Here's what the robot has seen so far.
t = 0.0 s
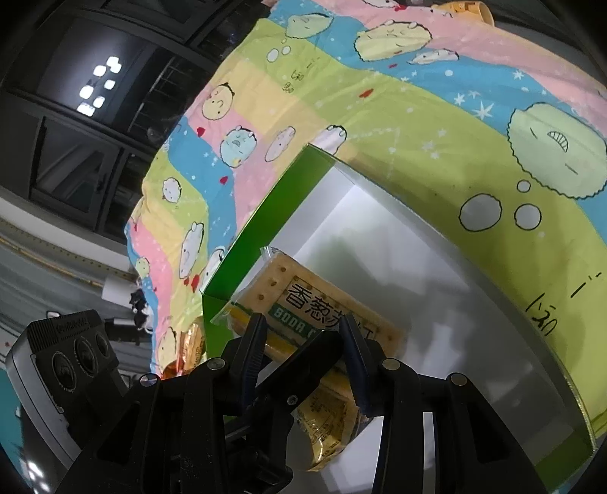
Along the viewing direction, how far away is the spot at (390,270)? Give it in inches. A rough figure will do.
Estimated at 7 inches.
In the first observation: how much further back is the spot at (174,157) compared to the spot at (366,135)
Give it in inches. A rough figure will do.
Around 12 inches deeper.
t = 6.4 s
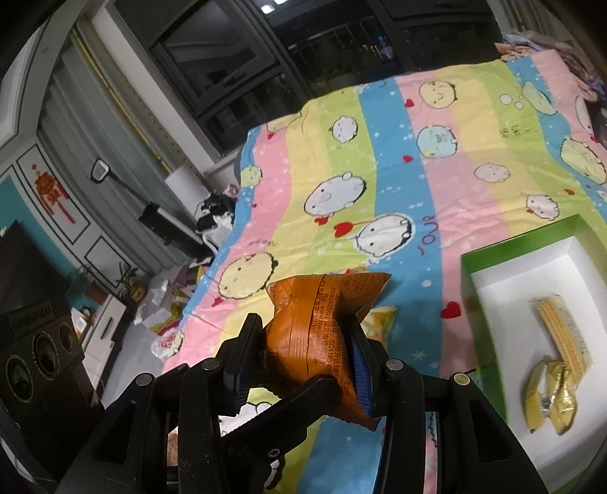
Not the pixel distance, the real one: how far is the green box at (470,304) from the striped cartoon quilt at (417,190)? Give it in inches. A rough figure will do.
Best guess: 12 inches.
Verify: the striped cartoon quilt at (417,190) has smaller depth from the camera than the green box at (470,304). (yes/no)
No
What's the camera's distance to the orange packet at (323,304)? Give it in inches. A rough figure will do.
Looks like 4 inches.
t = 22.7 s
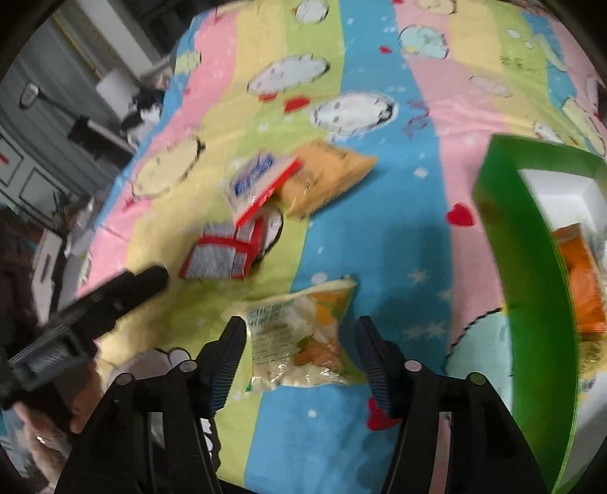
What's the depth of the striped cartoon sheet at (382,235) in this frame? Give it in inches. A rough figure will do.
7 inches or so.
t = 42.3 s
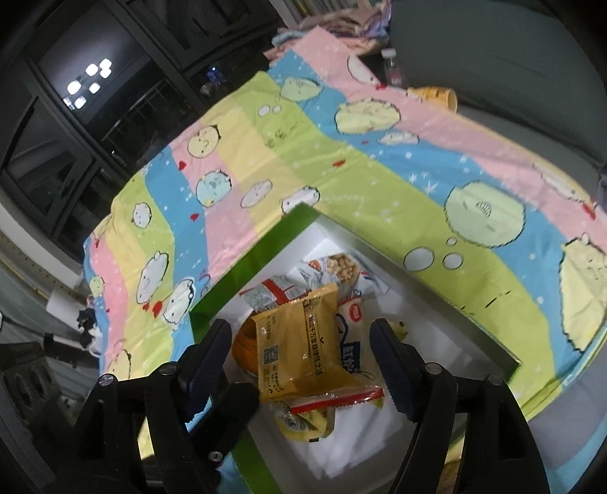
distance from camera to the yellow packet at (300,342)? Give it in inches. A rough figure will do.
Maybe 6 inches.
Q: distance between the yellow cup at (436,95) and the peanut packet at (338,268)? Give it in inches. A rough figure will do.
I'd say 19 inches.
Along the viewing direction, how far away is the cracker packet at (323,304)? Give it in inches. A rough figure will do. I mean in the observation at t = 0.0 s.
6 inches, roughly.
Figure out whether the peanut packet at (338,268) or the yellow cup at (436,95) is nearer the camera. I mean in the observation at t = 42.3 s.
I'd say the peanut packet.
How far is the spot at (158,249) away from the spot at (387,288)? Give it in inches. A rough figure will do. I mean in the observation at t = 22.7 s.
Around 10 inches.
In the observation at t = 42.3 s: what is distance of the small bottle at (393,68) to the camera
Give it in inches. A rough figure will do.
That's 17 inches.
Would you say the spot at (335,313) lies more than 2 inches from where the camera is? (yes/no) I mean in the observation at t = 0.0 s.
Yes
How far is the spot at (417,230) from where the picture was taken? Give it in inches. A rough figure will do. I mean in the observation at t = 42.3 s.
About 10 inches from the camera.
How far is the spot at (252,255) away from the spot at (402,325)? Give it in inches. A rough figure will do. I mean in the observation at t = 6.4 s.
About 15 inches.
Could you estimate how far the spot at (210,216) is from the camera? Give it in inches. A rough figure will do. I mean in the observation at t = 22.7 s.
Looks like 9 inches.
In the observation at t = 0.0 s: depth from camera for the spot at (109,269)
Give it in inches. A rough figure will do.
47 inches, roughly.
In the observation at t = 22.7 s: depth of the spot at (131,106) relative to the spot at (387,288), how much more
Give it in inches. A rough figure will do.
Looks like 11 inches.
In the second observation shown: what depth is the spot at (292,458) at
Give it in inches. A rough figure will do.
8 inches.
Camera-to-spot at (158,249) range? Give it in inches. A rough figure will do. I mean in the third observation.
Looks like 10 inches.
